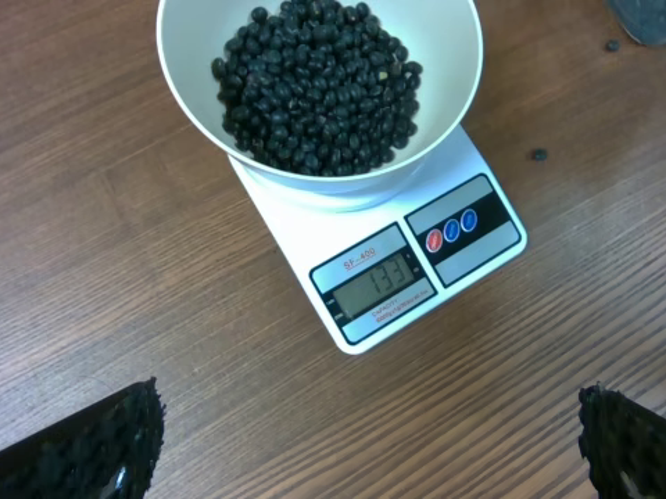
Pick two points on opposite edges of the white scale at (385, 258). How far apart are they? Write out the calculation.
True size ≈ 15.0 cm
Opposite edges: (289, 259), (478, 151)
Apparent size = √((478 - 289)² + (259 - 151)²) = 218 px
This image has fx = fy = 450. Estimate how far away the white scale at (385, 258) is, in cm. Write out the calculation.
Distance from the camera = focal length × true size / apparent size = 450 × 15.0 / 218 = 31.0 cm
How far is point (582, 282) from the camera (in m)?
0.332
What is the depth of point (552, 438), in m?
0.306
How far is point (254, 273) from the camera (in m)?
0.303
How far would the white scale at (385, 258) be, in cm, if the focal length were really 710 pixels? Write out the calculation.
Distance from the camera = focal length × true size / apparent size = 710 × 15.0 / 218 = 48.9 cm
